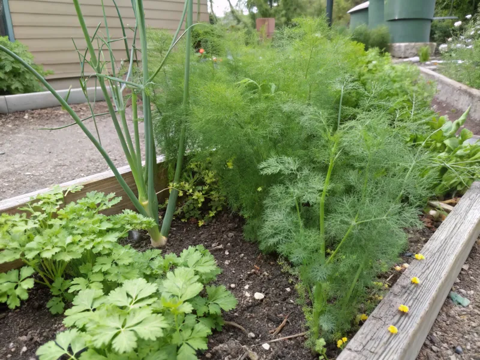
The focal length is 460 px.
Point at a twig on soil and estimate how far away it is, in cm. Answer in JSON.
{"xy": [284, 338], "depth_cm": 100.3}
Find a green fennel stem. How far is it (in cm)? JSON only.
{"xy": [323, 204], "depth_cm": 94.4}
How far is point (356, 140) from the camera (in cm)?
98.9
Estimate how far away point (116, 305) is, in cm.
84.0
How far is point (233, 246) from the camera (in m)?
1.334
